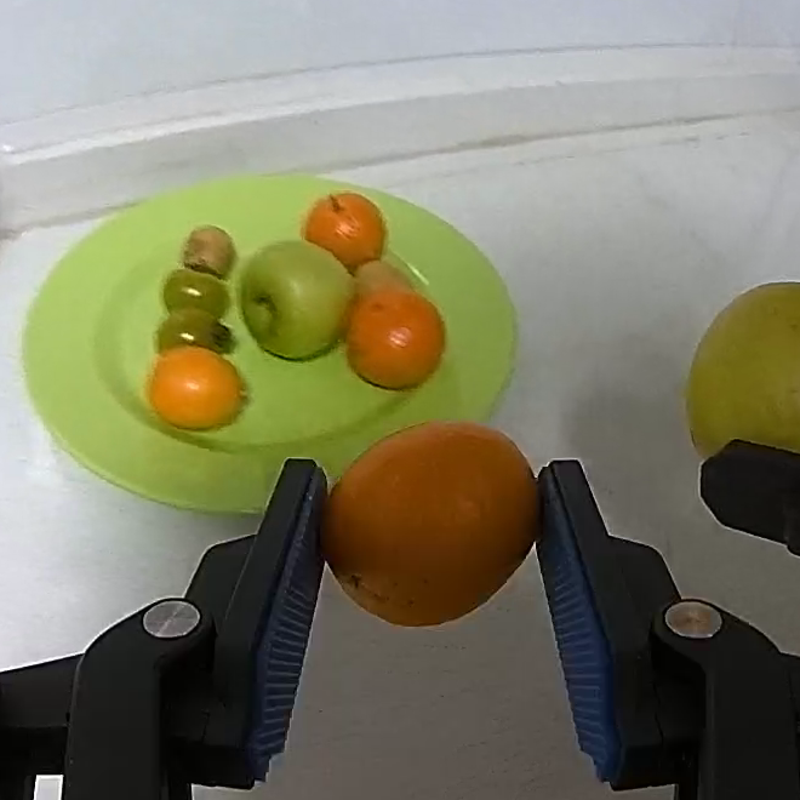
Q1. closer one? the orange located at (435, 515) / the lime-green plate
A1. The orange.

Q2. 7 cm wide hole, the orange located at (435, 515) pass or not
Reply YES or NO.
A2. YES.

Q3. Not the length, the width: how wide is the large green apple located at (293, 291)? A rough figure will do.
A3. About 5 cm.

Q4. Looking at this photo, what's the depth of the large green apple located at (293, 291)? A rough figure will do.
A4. About 30 cm.

